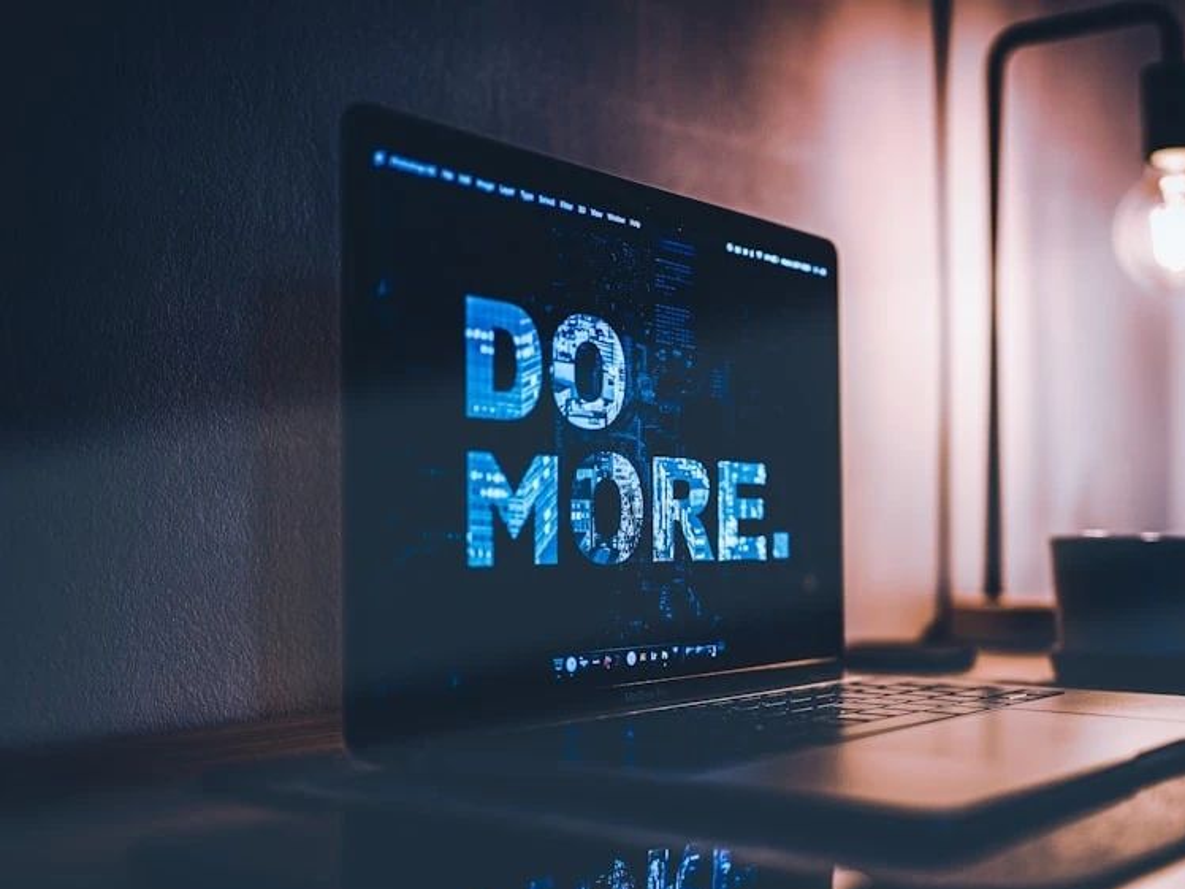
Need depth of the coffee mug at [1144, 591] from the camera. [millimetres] about 1039 mm
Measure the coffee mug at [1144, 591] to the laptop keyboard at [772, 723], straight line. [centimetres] about 35.2 cm
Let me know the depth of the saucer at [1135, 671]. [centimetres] about 103.2 cm
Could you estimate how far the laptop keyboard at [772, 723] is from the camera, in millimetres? about 749 mm
